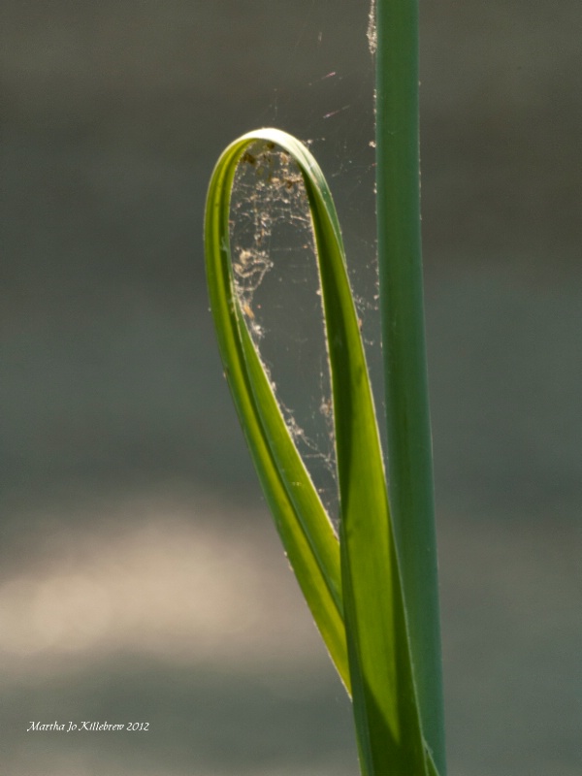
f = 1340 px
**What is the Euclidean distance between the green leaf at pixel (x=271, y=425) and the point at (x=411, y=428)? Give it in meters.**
Estimated: 0.034 meters.

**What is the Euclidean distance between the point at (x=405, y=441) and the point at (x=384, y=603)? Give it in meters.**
Estimated: 0.036 meters.

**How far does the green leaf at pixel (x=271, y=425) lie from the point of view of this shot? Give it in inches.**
Approximately 12.1 inches.

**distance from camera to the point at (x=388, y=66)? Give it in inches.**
Around 11.6 inches.

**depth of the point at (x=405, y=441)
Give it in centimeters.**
Roughly 29.4 centimeters from the viewpoint.

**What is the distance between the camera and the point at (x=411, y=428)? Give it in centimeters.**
Close to 29.4 centimeters.

